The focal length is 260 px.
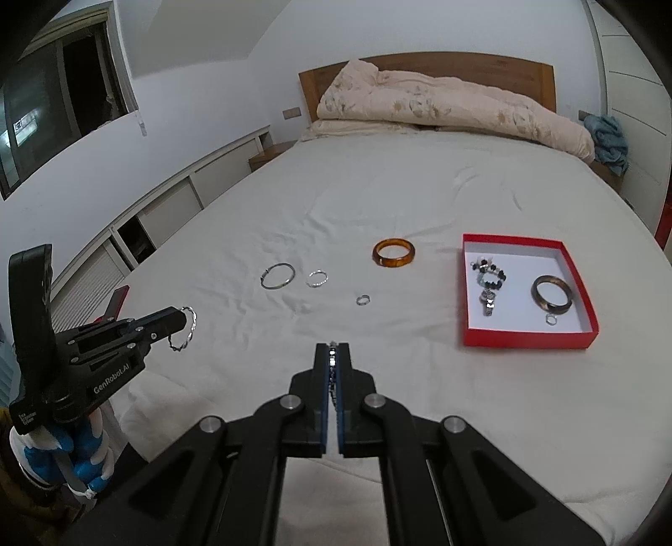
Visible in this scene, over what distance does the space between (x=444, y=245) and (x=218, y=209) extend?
0.804m

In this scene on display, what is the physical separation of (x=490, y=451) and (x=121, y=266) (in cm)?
161.6

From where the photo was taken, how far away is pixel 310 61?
1405 mm

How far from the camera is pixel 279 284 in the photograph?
0.464m

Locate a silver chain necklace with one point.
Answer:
(332, 380)

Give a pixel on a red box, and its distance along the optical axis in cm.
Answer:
(524, 338), 24.2 cm

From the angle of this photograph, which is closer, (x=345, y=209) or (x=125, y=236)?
(x=345, y=209)

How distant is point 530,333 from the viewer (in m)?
0.234

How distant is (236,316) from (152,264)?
1.691ft

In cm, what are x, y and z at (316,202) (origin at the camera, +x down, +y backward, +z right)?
(-22.2, -68.8, -4.5)

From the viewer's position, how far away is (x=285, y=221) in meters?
0.648

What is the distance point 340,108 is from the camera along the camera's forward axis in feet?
4.209

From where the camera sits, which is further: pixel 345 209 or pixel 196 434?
pixel 345 209

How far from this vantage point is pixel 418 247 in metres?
0.454

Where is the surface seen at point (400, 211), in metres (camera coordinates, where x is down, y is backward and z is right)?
(-0.164, -0.563, 0.157)

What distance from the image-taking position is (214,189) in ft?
5.312

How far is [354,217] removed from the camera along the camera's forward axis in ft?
1.905

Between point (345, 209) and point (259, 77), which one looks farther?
point (259, 77)

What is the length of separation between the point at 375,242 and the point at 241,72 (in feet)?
6.800
